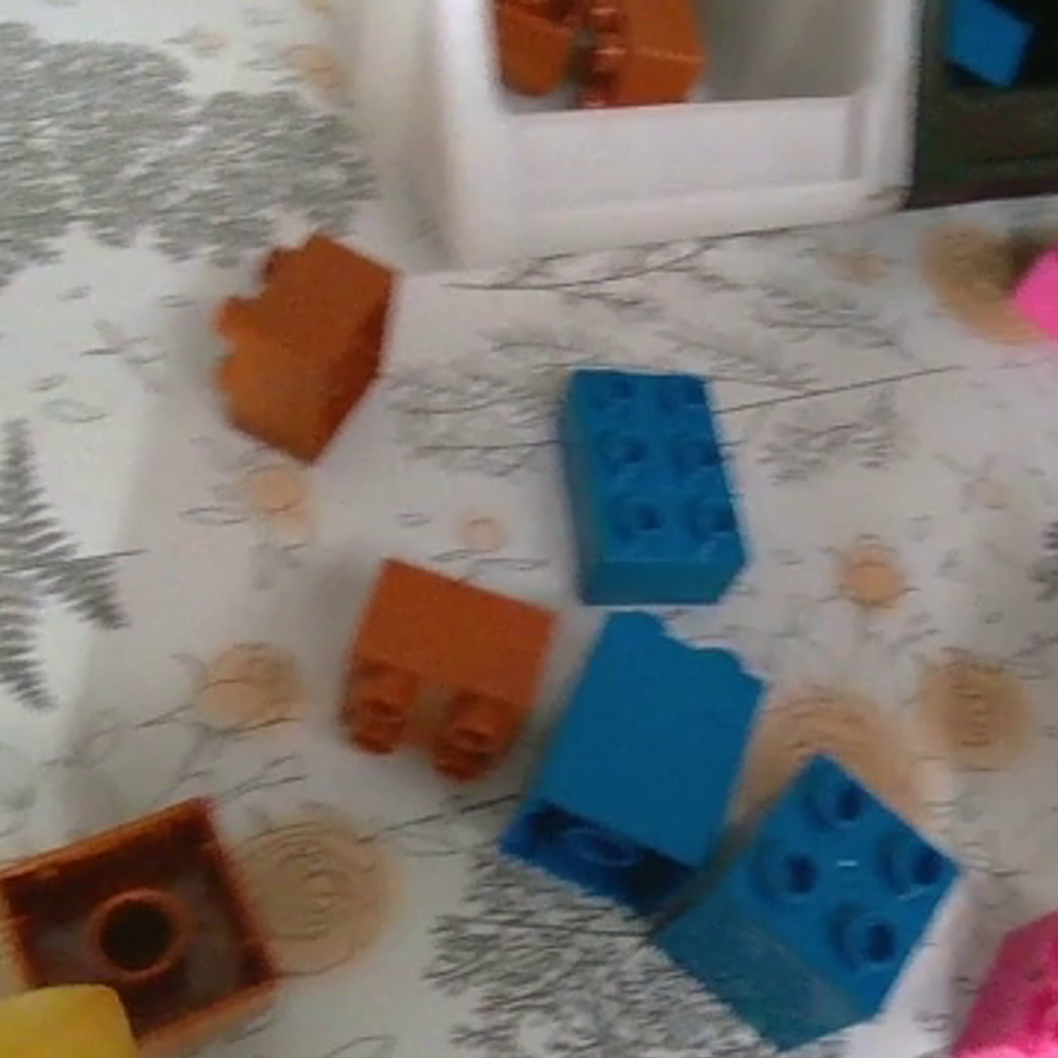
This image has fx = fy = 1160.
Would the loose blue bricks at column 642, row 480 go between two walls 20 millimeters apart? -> no
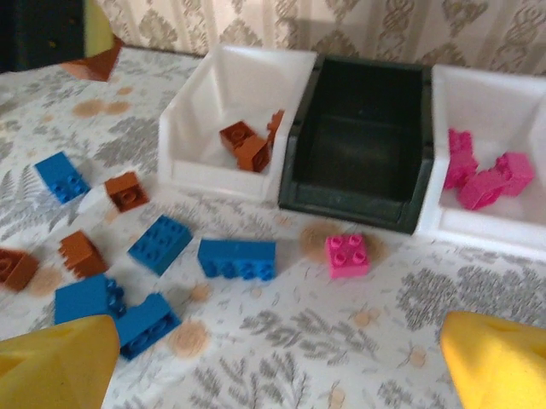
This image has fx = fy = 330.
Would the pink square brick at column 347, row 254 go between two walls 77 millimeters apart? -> yes
